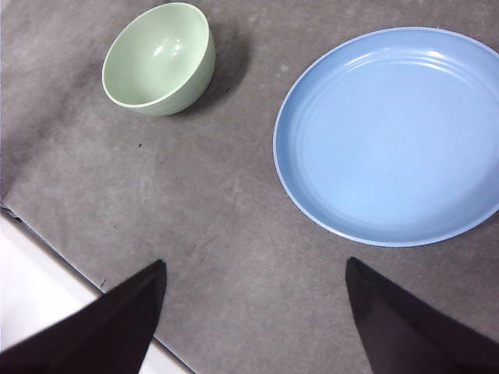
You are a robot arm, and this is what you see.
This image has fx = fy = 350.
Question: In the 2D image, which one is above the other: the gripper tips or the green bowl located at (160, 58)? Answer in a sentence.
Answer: In the 2D image, the green bowl located at (160, 58) is above the gripper tips.

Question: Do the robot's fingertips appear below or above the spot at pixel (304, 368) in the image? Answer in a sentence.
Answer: In the image, the robot's fingertips are above the spot at pixel (304, 368).

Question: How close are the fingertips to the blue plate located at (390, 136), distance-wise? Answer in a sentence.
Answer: Measured from the fingertips, the blue plate is 236mm away.

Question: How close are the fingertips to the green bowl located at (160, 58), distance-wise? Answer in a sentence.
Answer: Measured from the fingertips, the green bowl is 394mm away.

